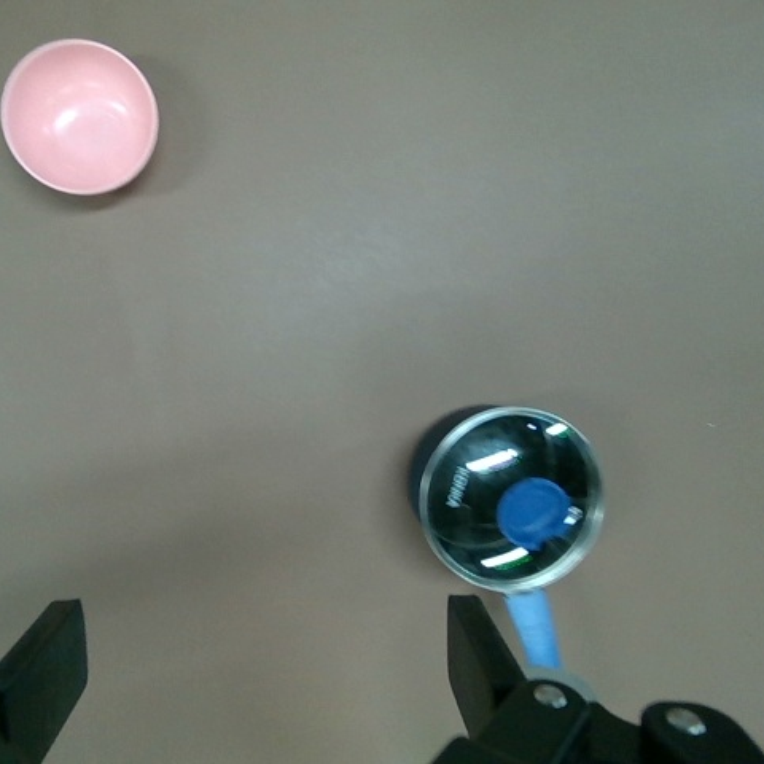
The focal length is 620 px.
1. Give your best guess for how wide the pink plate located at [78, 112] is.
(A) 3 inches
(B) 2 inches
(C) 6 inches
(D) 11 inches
C
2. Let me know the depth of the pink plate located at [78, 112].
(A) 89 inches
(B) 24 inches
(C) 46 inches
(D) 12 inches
B
